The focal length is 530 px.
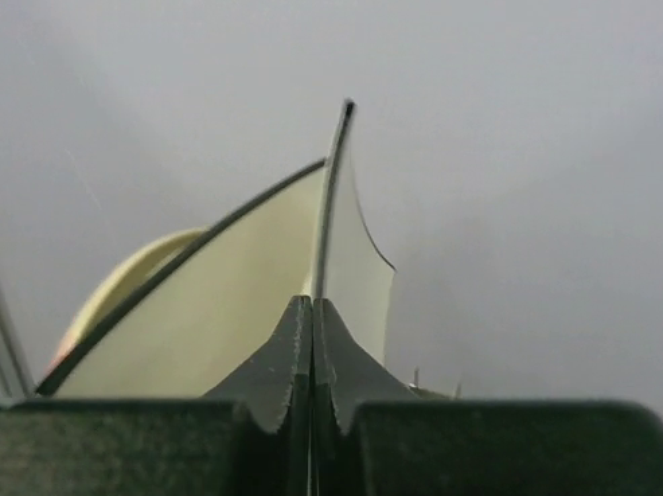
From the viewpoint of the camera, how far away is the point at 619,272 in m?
0.436

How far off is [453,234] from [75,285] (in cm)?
44.5

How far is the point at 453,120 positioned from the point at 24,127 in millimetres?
429

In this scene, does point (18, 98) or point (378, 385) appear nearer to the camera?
point (378, 385)

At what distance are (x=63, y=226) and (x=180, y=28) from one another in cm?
27.3

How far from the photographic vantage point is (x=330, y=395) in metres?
0.080

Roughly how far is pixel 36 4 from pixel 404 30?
33.5 cm

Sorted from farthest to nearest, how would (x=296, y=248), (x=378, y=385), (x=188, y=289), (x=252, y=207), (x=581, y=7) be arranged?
(x=581, y=7), (x=296, y=248), (x=252, y=207), (x=188, y=289), (x=378, y=385)

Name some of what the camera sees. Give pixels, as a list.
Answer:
- cream plate (359, 278)

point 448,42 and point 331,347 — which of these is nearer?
point 331,347

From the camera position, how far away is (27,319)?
2.212 feet

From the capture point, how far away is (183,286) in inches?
7.72

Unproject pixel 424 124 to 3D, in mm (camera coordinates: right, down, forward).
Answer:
(74, -99, 424)

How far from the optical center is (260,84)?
44.5 centimetres

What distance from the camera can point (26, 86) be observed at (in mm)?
507

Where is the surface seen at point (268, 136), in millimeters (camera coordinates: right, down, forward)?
(-56, -99, 464)

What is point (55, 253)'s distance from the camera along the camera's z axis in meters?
0.603

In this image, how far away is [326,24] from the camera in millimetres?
410
